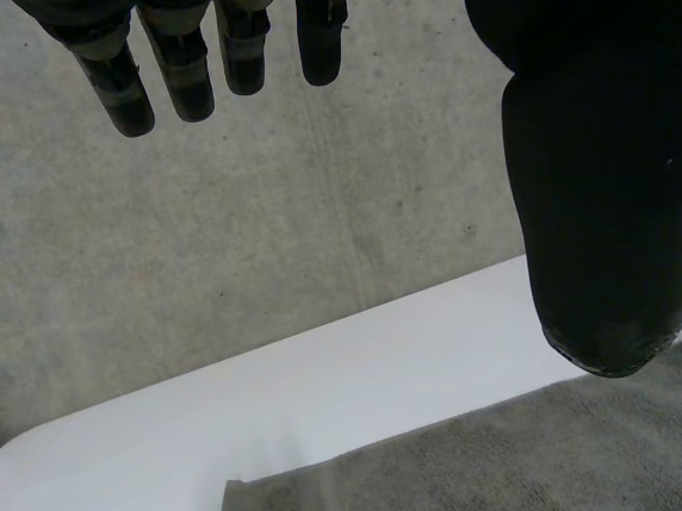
Which sits further from the lens, the point at (136, 491) or the point at (314, 298)?
[1] the point at (314, 298) [2] the point at (136, 491)
1
When you look at this picture and think about how far things are from the camera, which would you say is nearer, the point at (484, 275) or the point at (5, 278)?
[1] the point at (484, 275) [2] the point at (5, 278)
2
Checking: how far is the point at (279, 254) from my camera right now?
[1] 350 mm [2] 716 mm
2
Would you say the point at (336, 107) is behind the point at (467, 337), depth-wise, from the camera's view?
[1] No [2] Yes
2
